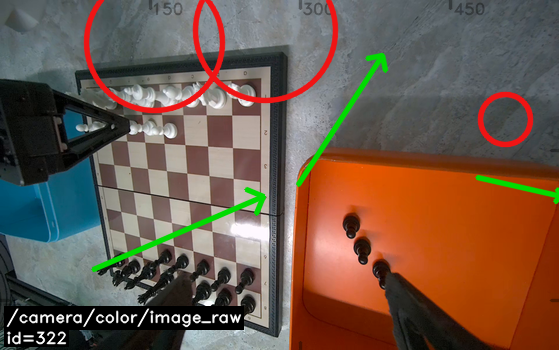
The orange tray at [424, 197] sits 14.3 cm from the gripper's fingertips.
